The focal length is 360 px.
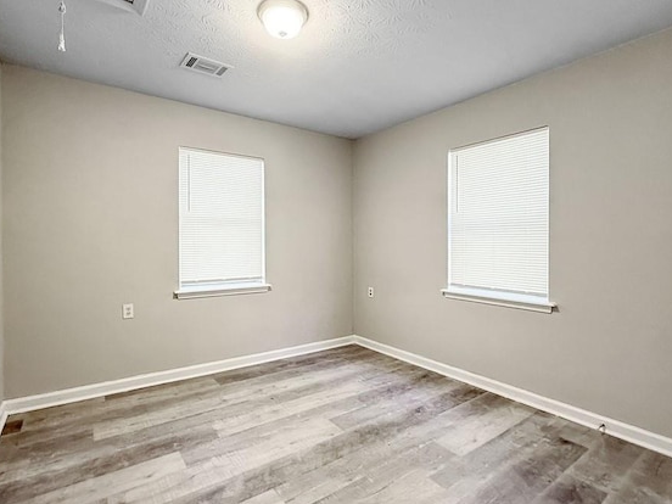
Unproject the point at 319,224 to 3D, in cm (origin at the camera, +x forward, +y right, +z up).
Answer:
(414, -20, 31)

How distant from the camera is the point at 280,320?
3841 millimetres

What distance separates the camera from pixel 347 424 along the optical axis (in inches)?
97.0

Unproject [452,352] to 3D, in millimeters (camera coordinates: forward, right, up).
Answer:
(3382, 1069, -932)

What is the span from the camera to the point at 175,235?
316cm

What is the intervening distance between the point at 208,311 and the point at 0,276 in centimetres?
153

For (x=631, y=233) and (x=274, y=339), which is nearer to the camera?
(x=631, y=233)

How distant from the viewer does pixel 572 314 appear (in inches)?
103

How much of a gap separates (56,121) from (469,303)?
3.64 meters

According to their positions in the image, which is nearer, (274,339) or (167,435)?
(167,435)

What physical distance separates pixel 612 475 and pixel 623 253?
4.24 ft

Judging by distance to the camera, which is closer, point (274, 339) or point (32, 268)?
point (32, 268)

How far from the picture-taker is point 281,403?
108 inches

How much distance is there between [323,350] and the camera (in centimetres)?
413

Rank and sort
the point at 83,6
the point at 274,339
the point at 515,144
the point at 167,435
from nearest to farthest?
the point at 83,6 → the point at 167,435 → the point at 515,144 → the point at 274,339

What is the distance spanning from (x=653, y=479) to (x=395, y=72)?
9.49 ft

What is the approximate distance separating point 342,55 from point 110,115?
193cm

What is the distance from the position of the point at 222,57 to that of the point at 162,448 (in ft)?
8.35

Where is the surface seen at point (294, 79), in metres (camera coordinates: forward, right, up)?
(2.78, -0.33, 1.33)

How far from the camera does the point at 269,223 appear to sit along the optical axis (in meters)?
3.76

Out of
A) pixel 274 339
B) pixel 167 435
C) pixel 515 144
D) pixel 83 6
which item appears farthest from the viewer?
pixel 274 339

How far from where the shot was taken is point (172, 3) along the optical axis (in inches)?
73.2

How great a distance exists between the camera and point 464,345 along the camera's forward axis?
129 inches
